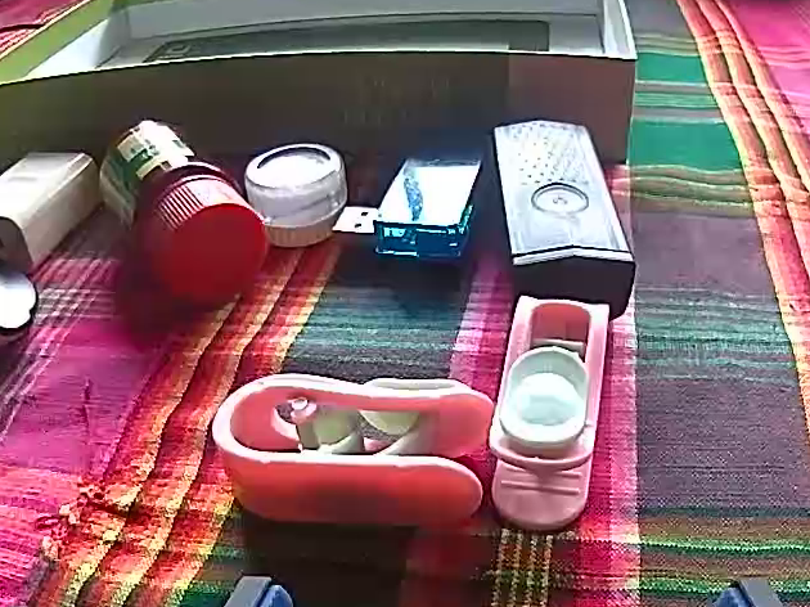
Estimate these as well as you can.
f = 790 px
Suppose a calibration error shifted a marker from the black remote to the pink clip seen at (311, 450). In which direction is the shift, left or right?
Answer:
left
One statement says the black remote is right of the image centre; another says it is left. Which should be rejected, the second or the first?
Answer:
the second
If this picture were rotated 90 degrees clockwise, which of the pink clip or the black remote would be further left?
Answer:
the pink clip
